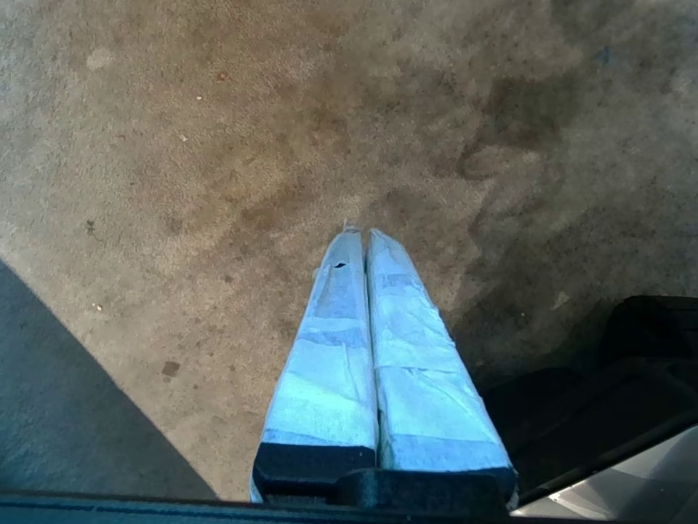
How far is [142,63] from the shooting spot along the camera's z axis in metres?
0.448

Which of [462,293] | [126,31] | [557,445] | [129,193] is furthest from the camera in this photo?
[462,293]

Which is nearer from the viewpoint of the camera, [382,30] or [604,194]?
[382,30]

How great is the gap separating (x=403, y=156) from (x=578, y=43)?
19.0 centimetres

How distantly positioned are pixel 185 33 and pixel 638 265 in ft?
1.705

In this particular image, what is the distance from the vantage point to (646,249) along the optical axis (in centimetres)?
51.8

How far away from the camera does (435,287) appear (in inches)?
20.60

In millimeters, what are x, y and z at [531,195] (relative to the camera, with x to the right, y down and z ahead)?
(186, -68, 497)

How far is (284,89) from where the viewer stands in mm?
460

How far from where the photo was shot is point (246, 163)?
47.8 cm

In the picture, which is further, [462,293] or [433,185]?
[462,293]

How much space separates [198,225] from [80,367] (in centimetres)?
23.3

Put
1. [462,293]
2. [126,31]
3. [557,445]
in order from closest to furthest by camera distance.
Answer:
[557,445], [126,31], [462,293]

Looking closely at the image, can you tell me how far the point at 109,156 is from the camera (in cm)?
47.1

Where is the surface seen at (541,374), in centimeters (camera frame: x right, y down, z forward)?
(21.4, 12.7, 54.1)

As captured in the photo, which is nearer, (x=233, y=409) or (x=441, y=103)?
(x=441, y=103)

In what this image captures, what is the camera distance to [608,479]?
0.304 meters

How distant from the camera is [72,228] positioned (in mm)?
490

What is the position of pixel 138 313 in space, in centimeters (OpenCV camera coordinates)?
(-24.0, 5.9, 51.9)

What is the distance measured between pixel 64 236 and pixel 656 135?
61.8cm

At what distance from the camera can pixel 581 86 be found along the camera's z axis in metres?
0.469

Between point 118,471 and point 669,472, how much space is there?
58.3cm

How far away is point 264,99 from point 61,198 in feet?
0.790
